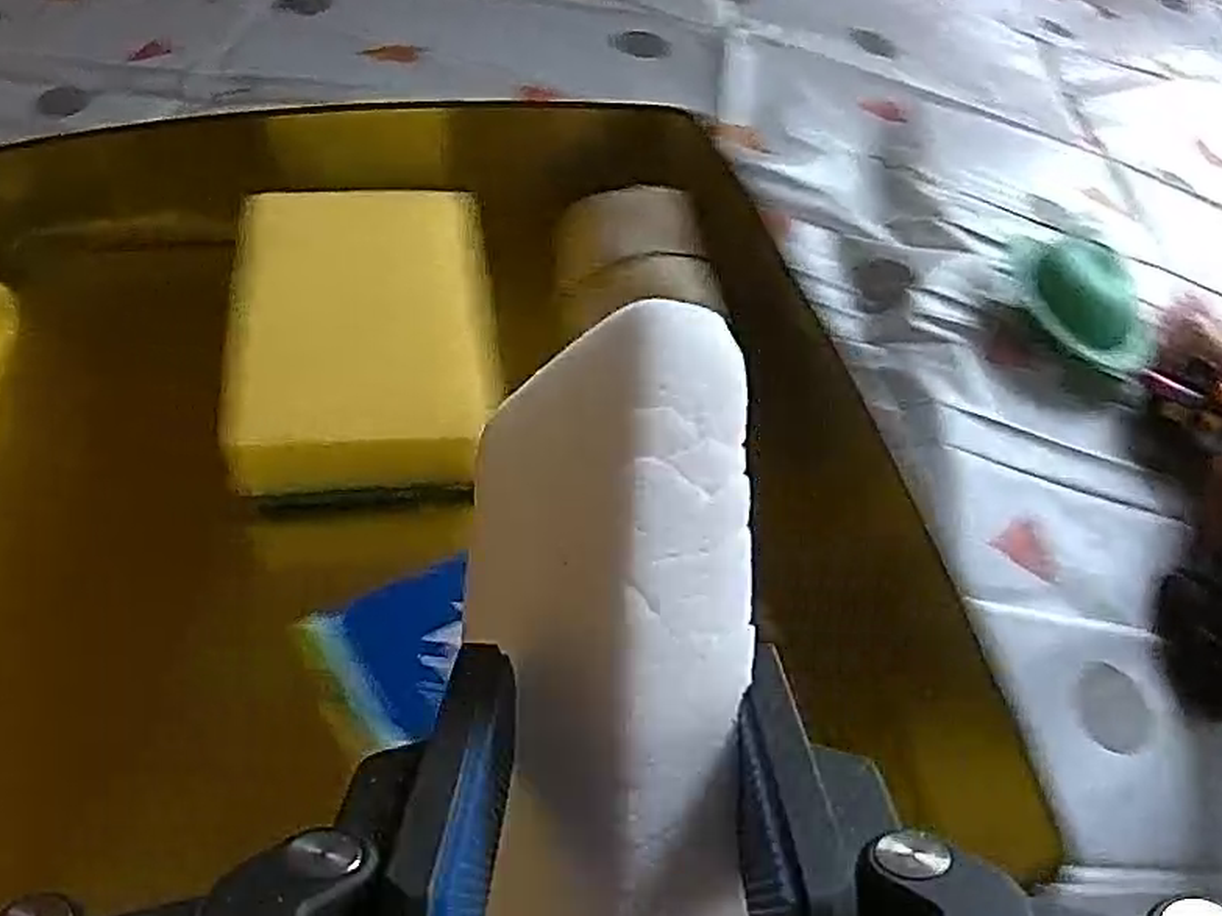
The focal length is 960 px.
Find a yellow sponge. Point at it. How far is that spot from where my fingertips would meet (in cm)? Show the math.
Where the fingertips would meet: pixel (612, 665), depth ≈ 13.1 cm
Yellow sponge: pixel (362, 336), depth ≈ 25.7 cm
Ahead = object depth - fingertip depth = 25.7 - 13.1 = 12.6 cm
Right of the fingertips ≈ -6.9 cm
Down from the fingertips ≈ -5.7 cm
Straight-line distance = √(ahead² + right² + down²) = √(12.6² + (-6.9)² + (-5.7)²) = 15.5 cm
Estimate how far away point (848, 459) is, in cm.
25.2
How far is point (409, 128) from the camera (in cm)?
31.1
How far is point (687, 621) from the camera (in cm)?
10.3
